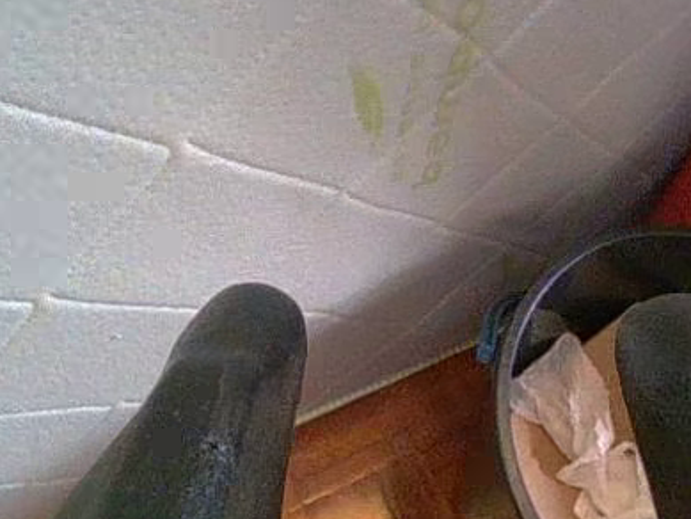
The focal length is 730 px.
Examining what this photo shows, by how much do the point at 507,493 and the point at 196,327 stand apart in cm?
34.6

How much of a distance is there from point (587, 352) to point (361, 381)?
0.232 metres

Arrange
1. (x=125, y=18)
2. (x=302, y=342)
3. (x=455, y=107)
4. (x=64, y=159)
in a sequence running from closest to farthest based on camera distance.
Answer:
(x=302, y=342) < (x=125, y=18) < (x=64, y=159) < (x=455, y=107)

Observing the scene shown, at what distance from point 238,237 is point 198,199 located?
4.6 centimetres

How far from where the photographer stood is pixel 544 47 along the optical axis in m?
0.339

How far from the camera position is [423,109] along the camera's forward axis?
0.341m

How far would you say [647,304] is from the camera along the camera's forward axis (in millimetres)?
98

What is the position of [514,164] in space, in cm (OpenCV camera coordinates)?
(10.3, -5.9, 43.4)

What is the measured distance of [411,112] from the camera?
34.0cm

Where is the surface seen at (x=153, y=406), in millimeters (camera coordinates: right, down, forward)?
(-19, 15, 73)

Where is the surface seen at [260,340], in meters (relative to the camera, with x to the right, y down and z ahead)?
(-0.010, 0.010, 0.086)

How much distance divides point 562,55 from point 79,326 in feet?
0.925

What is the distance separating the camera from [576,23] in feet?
1.091

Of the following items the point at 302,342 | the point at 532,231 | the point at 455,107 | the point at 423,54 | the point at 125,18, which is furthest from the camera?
the point at 532,231

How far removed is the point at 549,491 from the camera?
50.5 cm

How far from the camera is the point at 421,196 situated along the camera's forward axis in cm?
41.9

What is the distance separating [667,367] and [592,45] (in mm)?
309

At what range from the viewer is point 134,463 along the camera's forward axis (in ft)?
0.213

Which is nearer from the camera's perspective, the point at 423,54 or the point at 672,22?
the point at 423,54

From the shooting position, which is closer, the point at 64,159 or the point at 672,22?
the point at 64,159

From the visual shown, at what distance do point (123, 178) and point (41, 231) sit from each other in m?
0.041

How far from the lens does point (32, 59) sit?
0.747 ft

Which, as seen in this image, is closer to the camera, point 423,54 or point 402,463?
point 423,54
